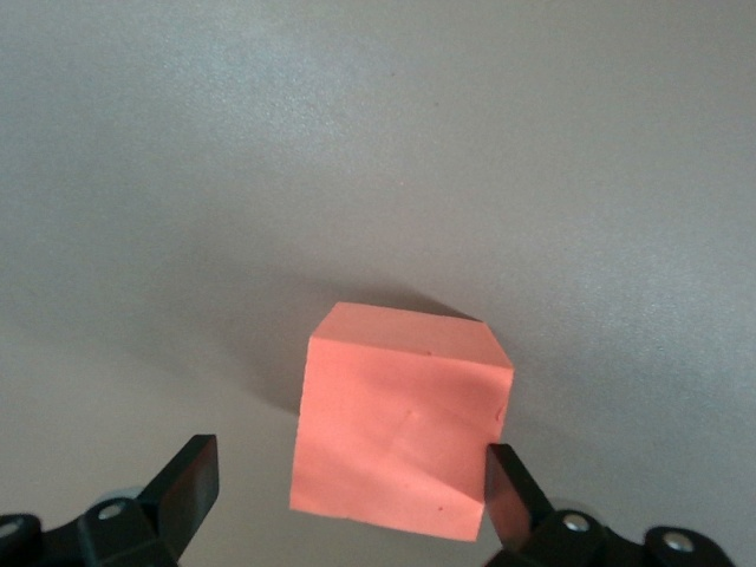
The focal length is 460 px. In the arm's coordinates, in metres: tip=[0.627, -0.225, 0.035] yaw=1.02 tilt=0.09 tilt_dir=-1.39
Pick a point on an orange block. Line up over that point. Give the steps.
Orange block: at (405, 396)
Where the gripper would land: (352, 461)
Offset right in the picture ≈ 0.019 m
Offset up in the picture ≈ 0.032 m
Picture right, in the arm's axes = (cos(yaw), sin(yaw)) = (cos(1.02), sin(1.02)) = (0.523, 0.852)
Picture up, in the arm's axes = (-sin(yaw), cos(yaw)) = (-0.852, 0.523)
Move = offset right * picture right + offset up * picture up = 0.019 * (0.523, 0.852) + 0.032 * (-0.852, 0.523) = (-0.017, 0.033) m
Goal = tip + move = (0.627, -0.225) + (-0.017, 0.033) = (0.610, -0.192) m
Length of the move = sqrt((-0.017)^2 + 0.033^2) = 0.037 m
Lined up before moving (within 0.02 m)? 0.037 >= 0.02, so no
